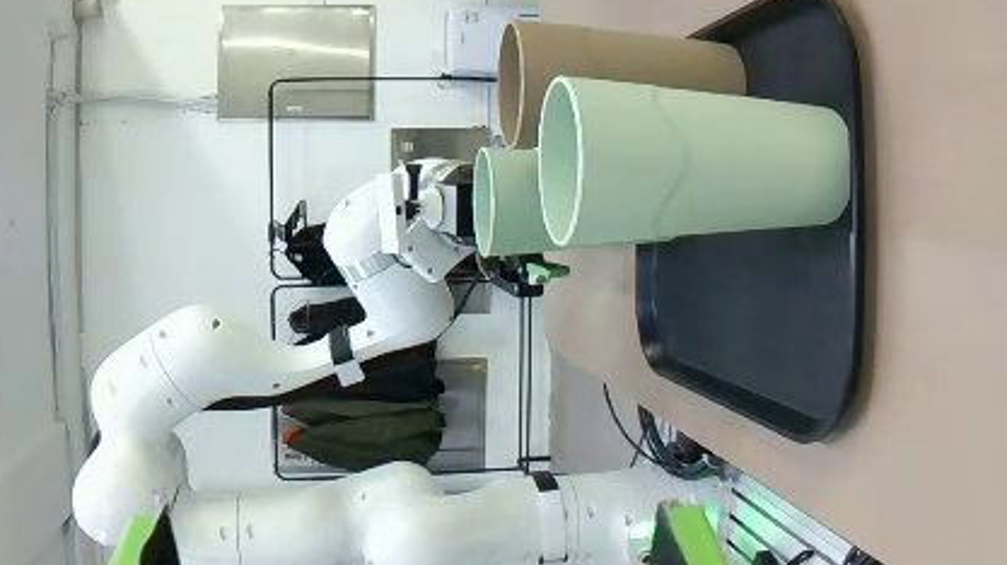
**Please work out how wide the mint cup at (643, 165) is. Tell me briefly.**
I'd say 7.0 centimeters.

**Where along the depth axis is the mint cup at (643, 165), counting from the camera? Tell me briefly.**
About 39.9 centimeters.

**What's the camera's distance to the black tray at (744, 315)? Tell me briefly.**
It's 55.6 centimeters away.

